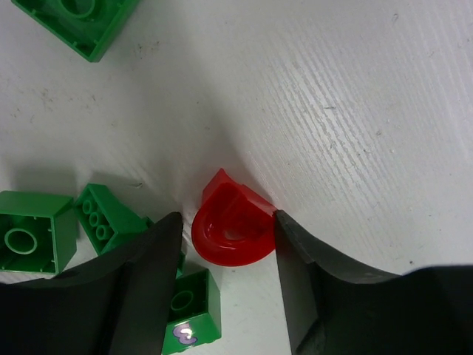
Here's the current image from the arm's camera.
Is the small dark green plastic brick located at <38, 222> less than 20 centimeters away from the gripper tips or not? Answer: Yes.
